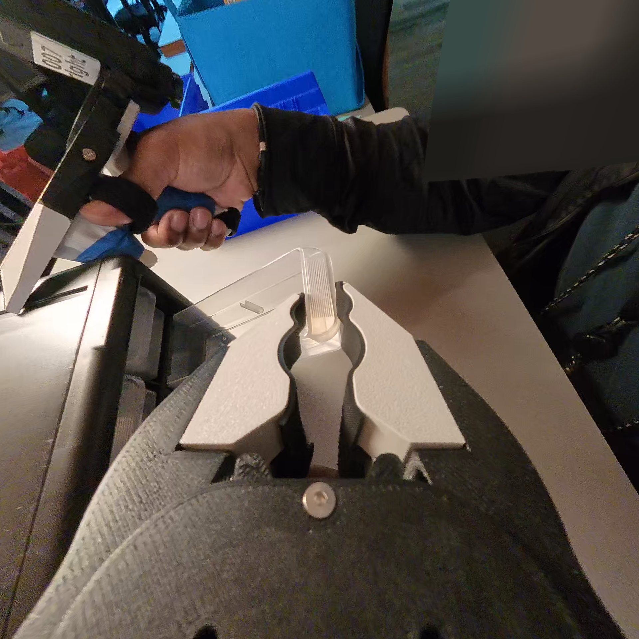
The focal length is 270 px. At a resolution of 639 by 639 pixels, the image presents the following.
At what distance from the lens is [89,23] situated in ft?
0.537

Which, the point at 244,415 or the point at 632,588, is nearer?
the point at 244,415

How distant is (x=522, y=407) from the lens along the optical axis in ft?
0.885

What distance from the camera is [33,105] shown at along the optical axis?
1.317 m

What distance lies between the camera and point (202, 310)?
0.689 feet

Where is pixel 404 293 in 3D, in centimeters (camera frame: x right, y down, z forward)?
(11.1, -3.4, 35.0)

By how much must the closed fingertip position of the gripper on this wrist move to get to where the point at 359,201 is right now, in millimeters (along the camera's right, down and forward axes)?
(41, -106, 126)

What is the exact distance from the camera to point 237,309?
0.664 ft

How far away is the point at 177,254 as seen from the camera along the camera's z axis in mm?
474

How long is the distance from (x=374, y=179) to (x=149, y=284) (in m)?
0.226

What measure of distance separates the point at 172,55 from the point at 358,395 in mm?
1787

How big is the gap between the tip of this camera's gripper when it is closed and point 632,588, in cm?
32.9

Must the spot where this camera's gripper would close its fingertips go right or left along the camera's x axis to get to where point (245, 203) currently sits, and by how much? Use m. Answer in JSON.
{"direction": "left", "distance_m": 0.111}

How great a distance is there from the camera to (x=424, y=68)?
2.072 m

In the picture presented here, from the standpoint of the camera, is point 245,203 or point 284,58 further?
point 284,58

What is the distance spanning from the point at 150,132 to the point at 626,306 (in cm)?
42.8

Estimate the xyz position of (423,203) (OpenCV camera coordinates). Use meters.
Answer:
(0.116, -0.130, 0.299)

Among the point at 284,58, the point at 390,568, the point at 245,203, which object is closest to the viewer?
the point at 390,568

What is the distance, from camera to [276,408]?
72 mm

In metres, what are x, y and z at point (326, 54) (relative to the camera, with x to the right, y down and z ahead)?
(0.017, -0.618, 0.625)

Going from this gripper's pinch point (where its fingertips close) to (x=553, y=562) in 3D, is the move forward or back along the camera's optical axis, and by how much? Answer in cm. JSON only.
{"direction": "back", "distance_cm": 10.7}

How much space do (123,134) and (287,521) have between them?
231mm

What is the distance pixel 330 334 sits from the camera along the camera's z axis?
139mm

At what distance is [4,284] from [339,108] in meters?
0.837

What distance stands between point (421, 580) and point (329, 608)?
1.5 centimetres

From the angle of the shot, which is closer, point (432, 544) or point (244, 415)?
point (432, 544)

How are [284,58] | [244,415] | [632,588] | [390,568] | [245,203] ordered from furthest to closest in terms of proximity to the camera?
[284,58] > [245,203] > [632,588] > [244,415] > [390,568]
